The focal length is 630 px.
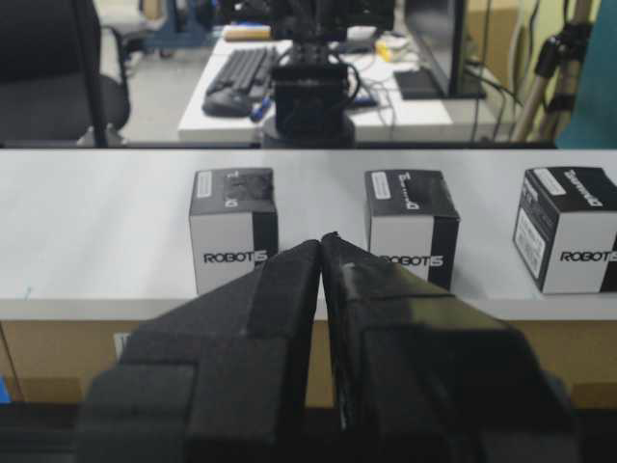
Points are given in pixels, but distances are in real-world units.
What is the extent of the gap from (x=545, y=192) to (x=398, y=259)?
0.092m

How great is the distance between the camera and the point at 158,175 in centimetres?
51.6

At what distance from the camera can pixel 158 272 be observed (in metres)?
0.386

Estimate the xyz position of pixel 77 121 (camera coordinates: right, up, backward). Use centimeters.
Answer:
(-55.5, 29.2, -153.3)

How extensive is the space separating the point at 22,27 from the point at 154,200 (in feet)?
4.468

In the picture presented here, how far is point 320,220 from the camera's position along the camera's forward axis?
44.1 centimetres

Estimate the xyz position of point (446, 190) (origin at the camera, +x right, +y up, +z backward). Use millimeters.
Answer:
(84, 30, -372)

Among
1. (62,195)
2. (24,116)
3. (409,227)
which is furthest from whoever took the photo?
(24,116)

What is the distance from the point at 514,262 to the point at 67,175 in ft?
1.173

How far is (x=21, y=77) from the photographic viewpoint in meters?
1.654

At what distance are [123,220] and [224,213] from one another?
140 millimetres

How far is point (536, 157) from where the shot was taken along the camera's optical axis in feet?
1.797

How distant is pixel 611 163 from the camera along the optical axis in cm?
54.0

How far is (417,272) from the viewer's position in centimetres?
36.0

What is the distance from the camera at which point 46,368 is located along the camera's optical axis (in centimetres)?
42.0

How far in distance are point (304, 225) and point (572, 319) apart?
7.15 inches

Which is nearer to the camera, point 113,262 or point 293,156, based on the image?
point 113,262

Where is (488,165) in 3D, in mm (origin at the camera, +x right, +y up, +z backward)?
(156, 64, -533)

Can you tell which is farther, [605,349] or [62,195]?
[62,195]

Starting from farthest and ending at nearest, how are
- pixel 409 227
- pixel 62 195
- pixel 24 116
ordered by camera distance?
pixel 24 116 > pixel 62 195 > pixel 409 227

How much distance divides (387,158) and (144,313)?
266mm

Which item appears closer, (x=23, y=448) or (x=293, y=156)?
(x=23, y=448)

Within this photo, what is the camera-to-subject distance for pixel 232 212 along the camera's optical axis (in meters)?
0.339
